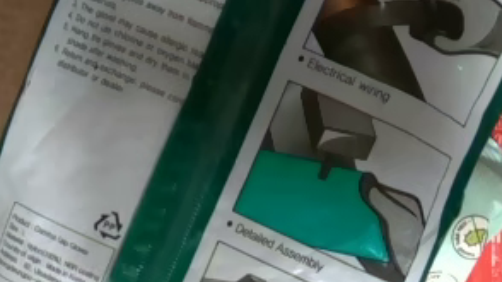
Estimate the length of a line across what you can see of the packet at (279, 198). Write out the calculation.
Real span ≈ 12.6 cm
Opposite edges: (27, 78), (423, 266)
Apparent span = √((423 - 27)² + (266 - 78)²) = 438 px
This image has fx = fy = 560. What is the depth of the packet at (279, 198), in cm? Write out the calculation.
Depth = focal length · real span / apparent span = 560 · 12.6 / 438 = 16.1 cm
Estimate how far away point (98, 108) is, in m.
0.157
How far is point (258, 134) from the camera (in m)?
0.149
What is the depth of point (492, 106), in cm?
15.4
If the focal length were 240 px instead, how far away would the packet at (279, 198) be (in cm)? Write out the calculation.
Depth = focal length · real span / apparent span = 240 · 12.6 / 438 = 6.9 cm
